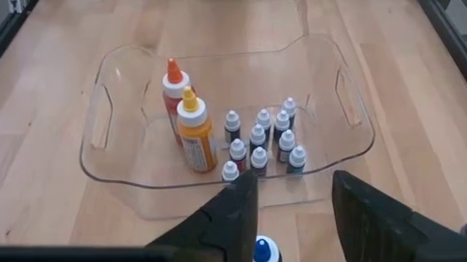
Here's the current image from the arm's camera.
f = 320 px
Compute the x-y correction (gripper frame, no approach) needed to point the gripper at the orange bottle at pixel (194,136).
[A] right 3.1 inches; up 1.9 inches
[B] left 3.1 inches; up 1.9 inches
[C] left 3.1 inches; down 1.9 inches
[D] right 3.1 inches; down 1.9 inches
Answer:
C
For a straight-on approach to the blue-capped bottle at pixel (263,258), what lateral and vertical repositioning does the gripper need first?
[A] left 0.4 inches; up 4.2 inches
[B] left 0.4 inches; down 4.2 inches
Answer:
B
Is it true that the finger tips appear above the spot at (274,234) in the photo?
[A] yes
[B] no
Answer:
A
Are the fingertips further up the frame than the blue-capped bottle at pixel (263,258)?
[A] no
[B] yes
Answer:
B
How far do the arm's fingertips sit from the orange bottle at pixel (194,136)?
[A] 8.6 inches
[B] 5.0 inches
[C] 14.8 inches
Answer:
A
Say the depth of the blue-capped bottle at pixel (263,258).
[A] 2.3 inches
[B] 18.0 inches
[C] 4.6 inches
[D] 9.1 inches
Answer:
D
